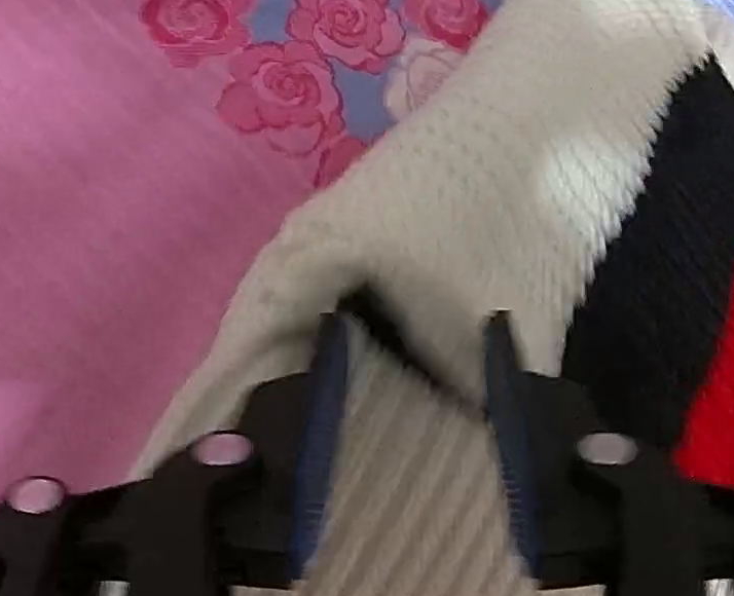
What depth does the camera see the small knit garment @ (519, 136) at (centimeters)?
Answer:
14.3 centimeters.
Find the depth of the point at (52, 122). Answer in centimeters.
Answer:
12.5 centimeters.
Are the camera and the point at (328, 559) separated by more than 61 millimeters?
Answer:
Yes.
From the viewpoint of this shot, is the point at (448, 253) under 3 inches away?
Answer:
No.
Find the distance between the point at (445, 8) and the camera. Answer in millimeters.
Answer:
182 millimeters.
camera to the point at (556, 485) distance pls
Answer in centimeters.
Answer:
7.8 centimeters.
